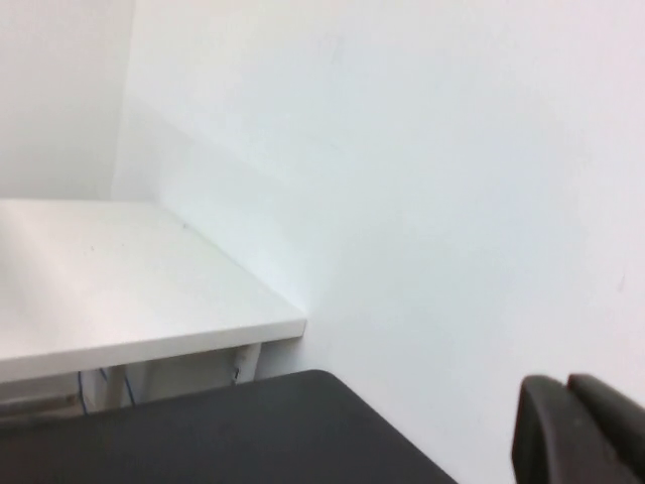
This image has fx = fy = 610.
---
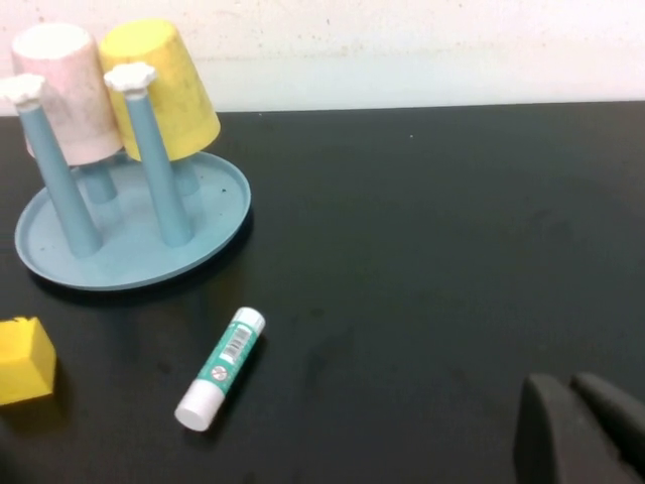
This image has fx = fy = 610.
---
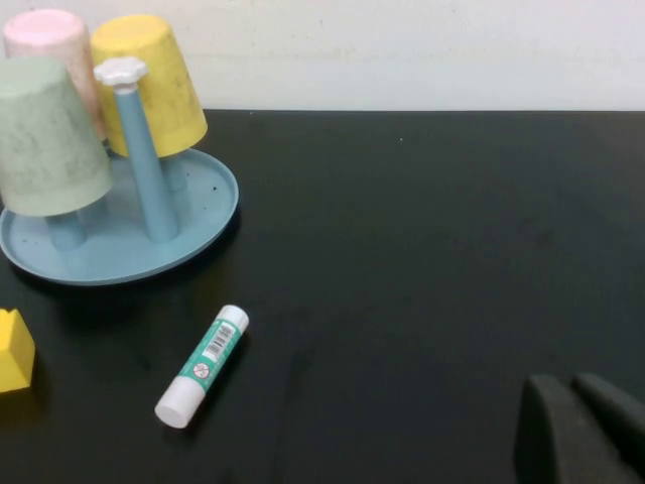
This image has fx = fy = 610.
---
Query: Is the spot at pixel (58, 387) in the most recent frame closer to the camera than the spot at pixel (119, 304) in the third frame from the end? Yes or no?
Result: Yes
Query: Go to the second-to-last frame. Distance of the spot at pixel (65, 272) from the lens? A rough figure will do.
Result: 44cm
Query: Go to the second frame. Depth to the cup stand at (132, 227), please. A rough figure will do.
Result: 48cm
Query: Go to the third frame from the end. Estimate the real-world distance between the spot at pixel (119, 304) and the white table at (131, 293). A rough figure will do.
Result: 4cm
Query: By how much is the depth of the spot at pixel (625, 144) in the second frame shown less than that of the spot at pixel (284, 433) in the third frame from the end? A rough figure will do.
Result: 25cm
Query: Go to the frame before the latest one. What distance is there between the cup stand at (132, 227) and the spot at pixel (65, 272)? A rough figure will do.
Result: 6cm
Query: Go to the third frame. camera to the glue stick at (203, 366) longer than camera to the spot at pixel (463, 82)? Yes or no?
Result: No
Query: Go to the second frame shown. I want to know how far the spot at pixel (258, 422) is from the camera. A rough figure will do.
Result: 35cm
